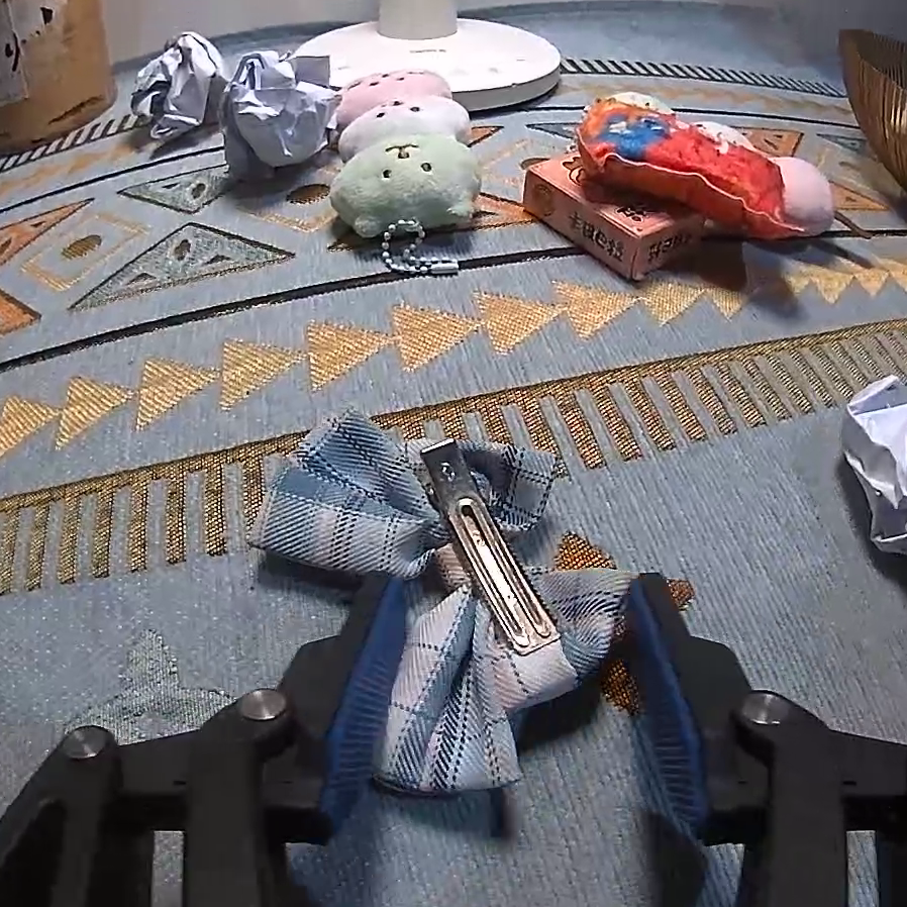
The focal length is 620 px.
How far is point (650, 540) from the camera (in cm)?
14.5
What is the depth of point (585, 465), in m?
0.158
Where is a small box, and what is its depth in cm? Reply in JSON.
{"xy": [637, 235], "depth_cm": 19.4}
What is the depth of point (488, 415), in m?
0.165
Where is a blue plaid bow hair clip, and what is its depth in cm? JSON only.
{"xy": [345, 504], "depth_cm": 13.0}
